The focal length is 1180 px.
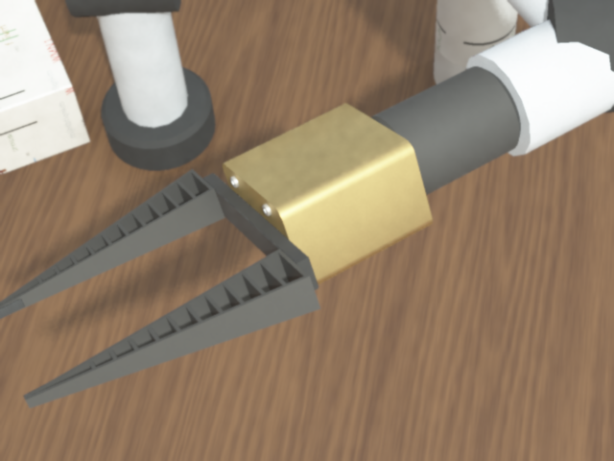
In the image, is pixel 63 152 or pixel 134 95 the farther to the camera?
pixel 63 152

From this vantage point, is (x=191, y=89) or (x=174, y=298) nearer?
(x=174, y=298)

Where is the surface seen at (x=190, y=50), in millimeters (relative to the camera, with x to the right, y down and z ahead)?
(-97, -149, 979)

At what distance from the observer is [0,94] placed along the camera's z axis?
87.3 cm

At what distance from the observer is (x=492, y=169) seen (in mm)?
893

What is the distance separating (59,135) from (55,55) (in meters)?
0.062

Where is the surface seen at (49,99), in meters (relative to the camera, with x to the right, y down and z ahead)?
(-0.191, -0.097, 0.876)

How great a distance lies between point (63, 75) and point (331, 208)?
0.460 metres

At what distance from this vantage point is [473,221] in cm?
86.8

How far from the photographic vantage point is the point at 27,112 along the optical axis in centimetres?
87.7

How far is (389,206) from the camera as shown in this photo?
1.602 feet

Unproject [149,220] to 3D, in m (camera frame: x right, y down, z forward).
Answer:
(-0.072, -0.005, 0.539)

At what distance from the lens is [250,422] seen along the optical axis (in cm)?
78.6

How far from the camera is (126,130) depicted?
2.916ft

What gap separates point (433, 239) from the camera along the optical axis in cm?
86.0

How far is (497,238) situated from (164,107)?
0.862 feet

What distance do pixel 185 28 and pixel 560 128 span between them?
530mm

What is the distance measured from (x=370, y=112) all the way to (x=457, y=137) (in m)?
0.430

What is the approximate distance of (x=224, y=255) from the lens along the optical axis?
862 mm

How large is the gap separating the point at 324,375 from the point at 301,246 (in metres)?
0.339
